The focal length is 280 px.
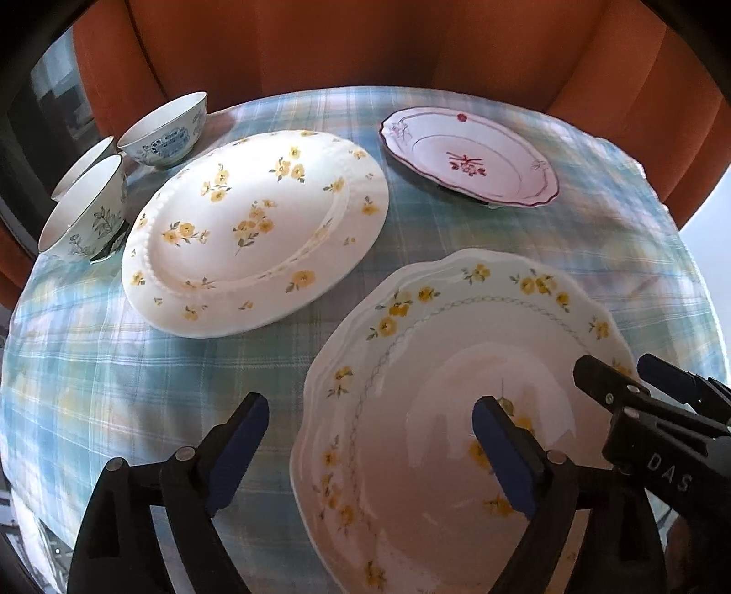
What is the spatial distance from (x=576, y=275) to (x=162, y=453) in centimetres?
32.9

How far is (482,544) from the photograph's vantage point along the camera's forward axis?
10.4cm

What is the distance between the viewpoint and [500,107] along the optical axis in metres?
0.309

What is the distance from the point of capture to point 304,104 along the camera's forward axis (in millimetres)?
294

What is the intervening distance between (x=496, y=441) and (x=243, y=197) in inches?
9.35

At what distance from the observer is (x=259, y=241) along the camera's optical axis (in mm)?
187

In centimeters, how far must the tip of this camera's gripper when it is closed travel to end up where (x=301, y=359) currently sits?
4.5

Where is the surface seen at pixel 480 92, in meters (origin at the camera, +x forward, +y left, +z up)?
(0.313, -0.178, 0.360)

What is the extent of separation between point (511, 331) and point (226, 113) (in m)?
0.447

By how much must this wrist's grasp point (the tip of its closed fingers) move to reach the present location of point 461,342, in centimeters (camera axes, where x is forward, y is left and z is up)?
(1.7, -5.1, 2.2)

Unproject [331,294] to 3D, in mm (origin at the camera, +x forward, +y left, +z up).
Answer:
(171, 23, 14)

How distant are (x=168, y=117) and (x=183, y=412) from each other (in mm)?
363

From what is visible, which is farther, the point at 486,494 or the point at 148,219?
the point at 148,219

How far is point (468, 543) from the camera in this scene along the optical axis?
10.5 cm

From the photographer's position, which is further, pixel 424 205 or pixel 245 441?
pixel 424 205

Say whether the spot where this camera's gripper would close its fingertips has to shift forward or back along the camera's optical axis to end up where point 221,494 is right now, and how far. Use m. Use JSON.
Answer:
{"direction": "back", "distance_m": 0.068}

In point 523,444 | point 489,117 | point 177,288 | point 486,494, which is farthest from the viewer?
point 489,117

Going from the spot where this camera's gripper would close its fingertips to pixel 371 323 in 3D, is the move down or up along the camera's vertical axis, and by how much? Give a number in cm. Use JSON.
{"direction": "up", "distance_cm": 3.2}

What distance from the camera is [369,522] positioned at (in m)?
0.109

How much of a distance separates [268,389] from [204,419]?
4.5 centimetres

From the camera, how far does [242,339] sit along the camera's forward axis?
15.7 centimetres

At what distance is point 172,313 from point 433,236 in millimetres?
178

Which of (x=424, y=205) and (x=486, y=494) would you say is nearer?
(x=486, y=494)

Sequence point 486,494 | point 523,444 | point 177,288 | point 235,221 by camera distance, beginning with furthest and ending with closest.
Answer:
point 235,221, point 177,288, point 486,494, point 523,444

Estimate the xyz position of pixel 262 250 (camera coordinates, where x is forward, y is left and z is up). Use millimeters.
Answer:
(183, 75, 47)

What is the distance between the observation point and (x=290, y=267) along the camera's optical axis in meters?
0.146

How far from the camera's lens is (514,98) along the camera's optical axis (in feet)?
1.039
